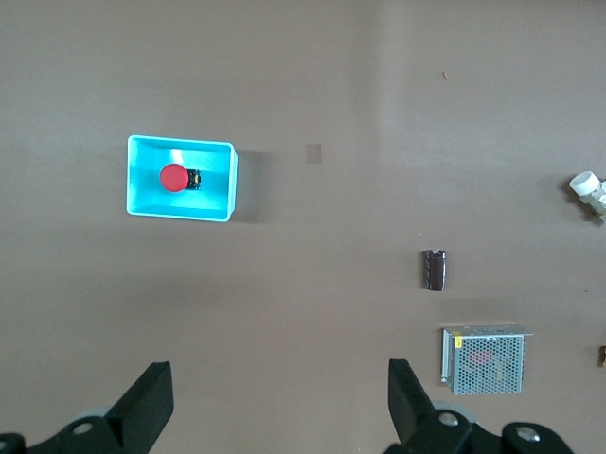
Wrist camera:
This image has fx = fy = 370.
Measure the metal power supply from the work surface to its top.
About 3.6 centimeters

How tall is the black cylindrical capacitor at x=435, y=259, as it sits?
About 2.4 centimeters

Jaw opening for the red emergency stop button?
About 3.9 centimeters

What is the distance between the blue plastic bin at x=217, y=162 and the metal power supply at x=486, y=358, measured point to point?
About 52.9 centimeters

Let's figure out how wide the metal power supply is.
About 12.4 centimeters

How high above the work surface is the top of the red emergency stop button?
About 7.7 centimeters

